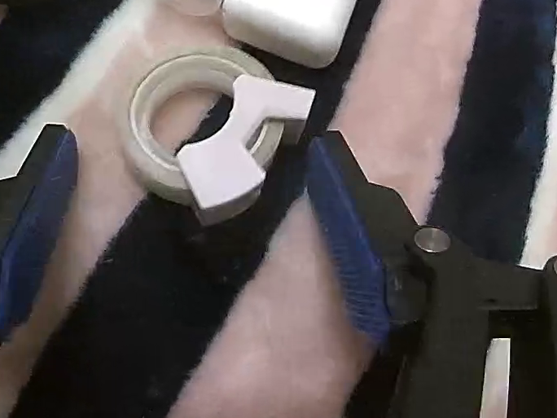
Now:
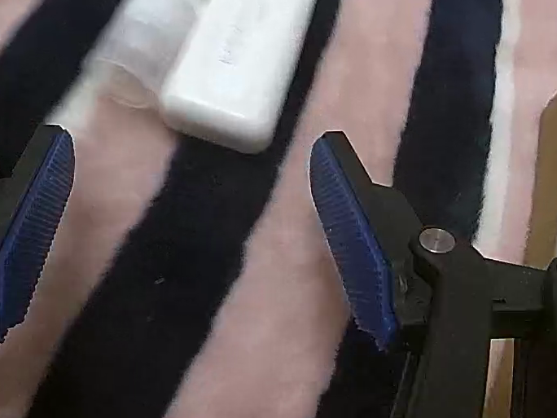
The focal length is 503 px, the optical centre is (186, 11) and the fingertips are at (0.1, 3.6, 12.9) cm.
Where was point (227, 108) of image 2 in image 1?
[295, 17]
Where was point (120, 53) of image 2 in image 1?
out of view
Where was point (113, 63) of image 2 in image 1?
out of view
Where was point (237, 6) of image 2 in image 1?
out of view
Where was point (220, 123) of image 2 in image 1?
[287, 31]
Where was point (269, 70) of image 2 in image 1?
out of view
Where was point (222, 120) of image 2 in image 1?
[290, 28]
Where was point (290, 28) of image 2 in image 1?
out of view
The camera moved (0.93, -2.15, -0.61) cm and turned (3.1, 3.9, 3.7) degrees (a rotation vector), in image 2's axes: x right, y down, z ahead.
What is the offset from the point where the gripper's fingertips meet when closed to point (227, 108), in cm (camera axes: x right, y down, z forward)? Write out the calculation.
In image 1: (295, 17)
Lens distortion: small
With the camera's turn undone = (295, 17) rotated by (-3.1, -3.9, -3.7) degrees = (261, 38)
Shift in y = 38 - 108 = -70 px
Pixels from centre = 38 - 11 = 27 px
Depth = (focal length × move down - pixels from centre × move ahead) / shift = (503 × (-2.15) - 27 × (-0.61)) / (-70) = (-1081.45 - (-16.47)) / (-70) = -1064.98 / (-70) = 15.2 cm
Right of the camera = (x - centre x) × depth / focal length = (227 - 186) × 15.2 / 503 = 1.2 cm
Down from the camera = (y - centre y) × depth / focal length = (108 - 11) × 15.2 / 503 = 2.9 cm
From the fingertips = (right, down, depth) - fingertips = (1.2, 2.9, 15.2) - (0.1, 3.6, 12.9) = (1.1, -0.7, 2.3) cm
Between the fingers? no
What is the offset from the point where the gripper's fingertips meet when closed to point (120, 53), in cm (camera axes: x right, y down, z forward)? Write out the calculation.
In image 1: out of view, so can't triangulate
Depth by eye ≈ 15.5 cm
Right of the camera = (x - centre x) × depth / focal length = (120 - 186) × 15.5 / 503 = -2.0 cm
Down from the camera = (y - centre y) × depth / focal length = (53 - 11) × 15.5 / 503 = 1.3 cm
From the fingertips = (right, down, depth) - fingertips = (-2.0, 1.3, 15.5) - (0.1, 3.6, 12.9) = (-2.1, -2.3, 2.6) cm
Between the fingers? no
